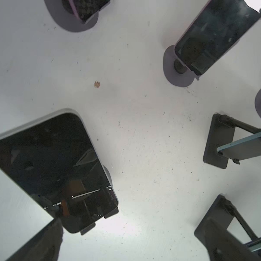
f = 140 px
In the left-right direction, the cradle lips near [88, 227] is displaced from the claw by 53 millimetres left.
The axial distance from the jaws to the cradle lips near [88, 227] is 64 millimetres.
